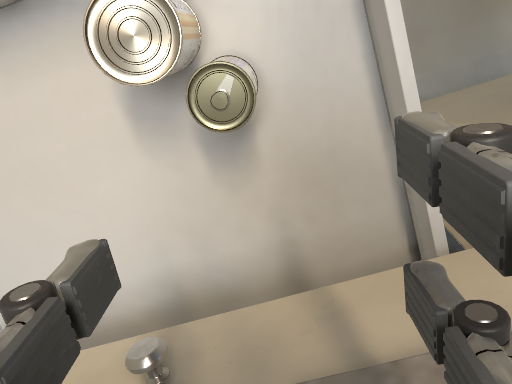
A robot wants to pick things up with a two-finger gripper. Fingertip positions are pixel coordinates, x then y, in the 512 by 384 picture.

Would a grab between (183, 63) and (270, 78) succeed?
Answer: Yes

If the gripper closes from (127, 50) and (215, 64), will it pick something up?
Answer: No

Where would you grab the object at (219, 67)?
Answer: [[186, 65], [261, 119]]

